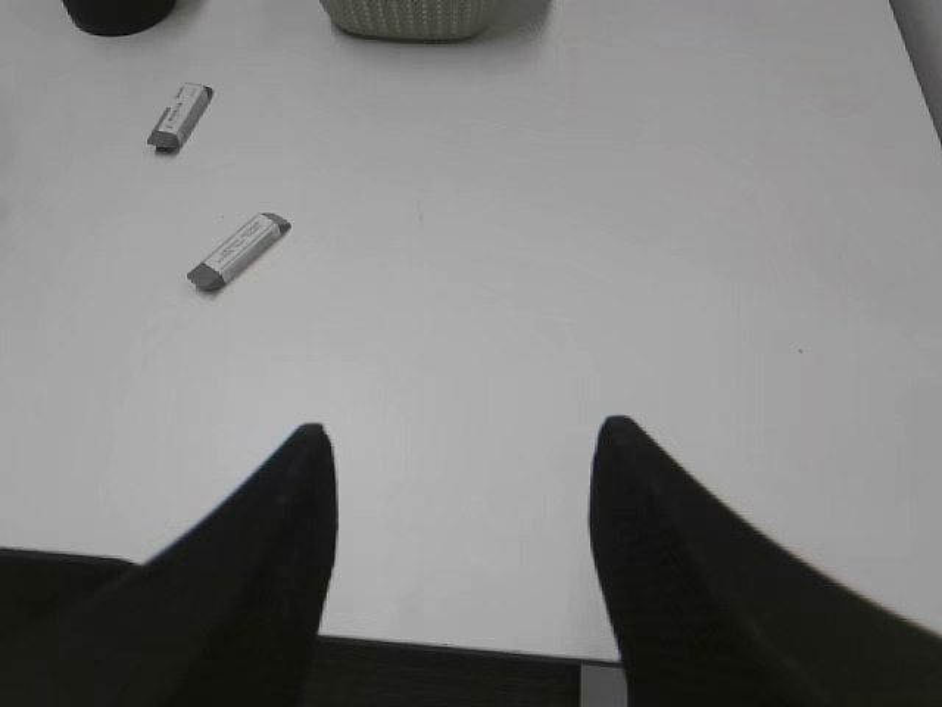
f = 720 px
Question: Where in 3D space is the eraser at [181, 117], relative to the camera? Use the camera axes x right, y down, z forward and give the answer in cm.
Answer: (-18.5, -13.2, 46.0)

